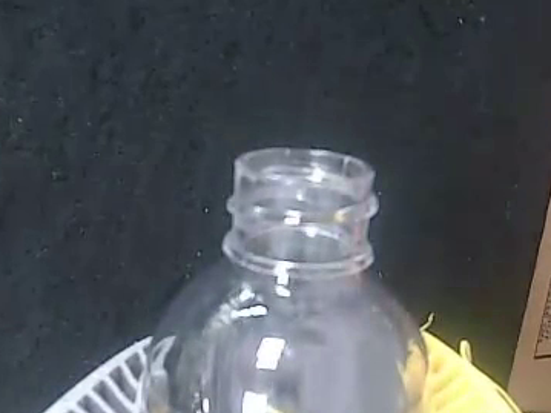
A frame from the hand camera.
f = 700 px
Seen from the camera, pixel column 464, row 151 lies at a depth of 0.204 metres.
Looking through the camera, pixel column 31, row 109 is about 0.202 metres away.
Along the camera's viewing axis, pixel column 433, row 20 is 0.215 metres out.
